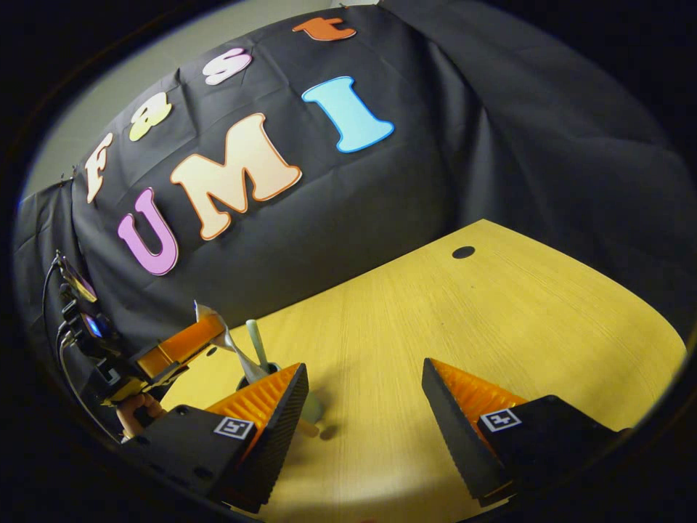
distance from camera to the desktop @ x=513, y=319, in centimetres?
23.9 cm.
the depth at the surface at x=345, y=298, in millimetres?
561 mm.
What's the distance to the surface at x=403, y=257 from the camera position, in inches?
25.1 in.
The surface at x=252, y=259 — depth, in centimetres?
69.0 cm.
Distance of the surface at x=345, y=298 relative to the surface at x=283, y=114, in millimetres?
639 mm.
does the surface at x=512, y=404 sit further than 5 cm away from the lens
Yes.
